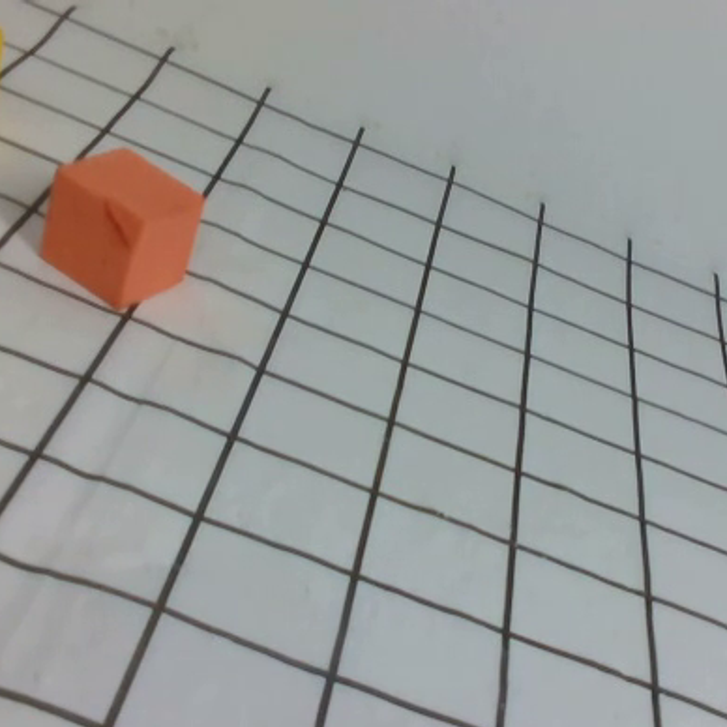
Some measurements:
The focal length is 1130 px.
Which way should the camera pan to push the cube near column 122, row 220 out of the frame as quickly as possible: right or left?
right

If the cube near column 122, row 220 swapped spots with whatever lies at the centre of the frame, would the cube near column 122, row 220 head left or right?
right

